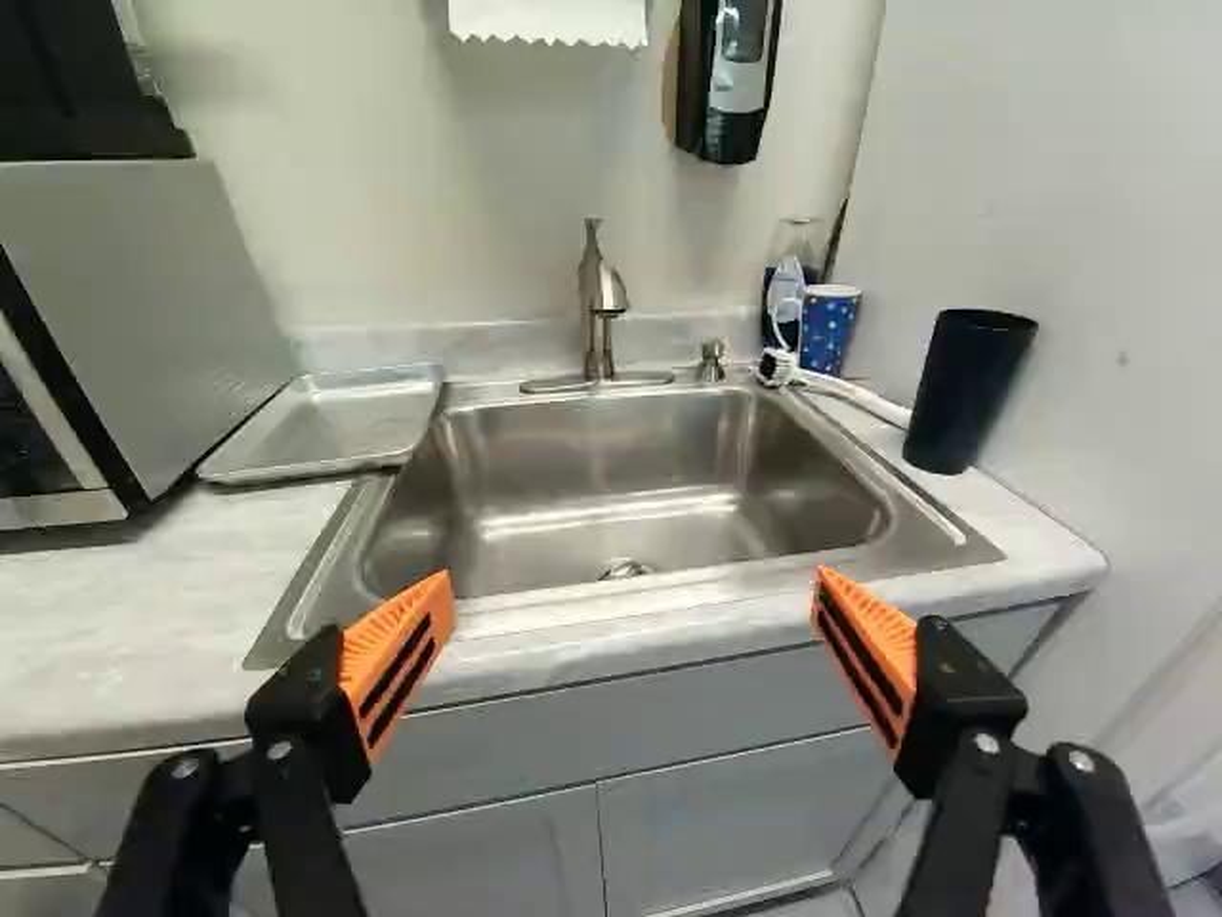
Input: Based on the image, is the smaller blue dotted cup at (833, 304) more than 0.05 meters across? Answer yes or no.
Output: Yes
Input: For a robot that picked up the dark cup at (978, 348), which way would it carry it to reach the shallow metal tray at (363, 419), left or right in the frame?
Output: Left
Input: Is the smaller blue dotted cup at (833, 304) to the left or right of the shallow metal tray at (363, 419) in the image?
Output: Right
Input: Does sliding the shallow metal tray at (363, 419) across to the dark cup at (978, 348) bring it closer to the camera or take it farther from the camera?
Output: Closer
